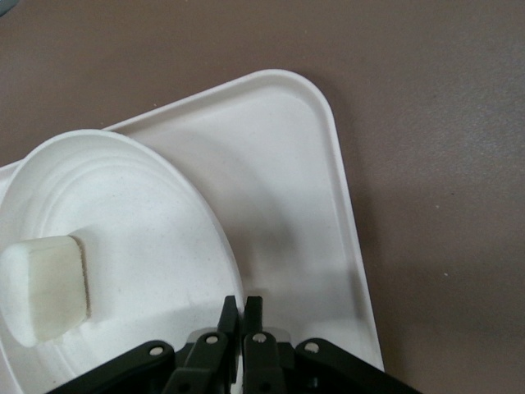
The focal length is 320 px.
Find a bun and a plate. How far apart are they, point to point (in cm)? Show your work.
Bun: at (45, 287), depth ≈ 17.3 cm
Plate: at (147, 222), depth ≈ 17.5 cm
Offset in the image plane ≈ 6.6 cm
Depth offset = 17.5 - 17.3 = 0.2 cm
Distance = √(offset in the image plane² + depth offset²) = √(6.6² + 0.2²) = 6.6 cm
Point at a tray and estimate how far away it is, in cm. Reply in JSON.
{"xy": [279, 155], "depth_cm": 16.8}
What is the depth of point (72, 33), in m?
0.222
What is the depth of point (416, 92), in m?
0.146
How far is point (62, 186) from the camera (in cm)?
18.6
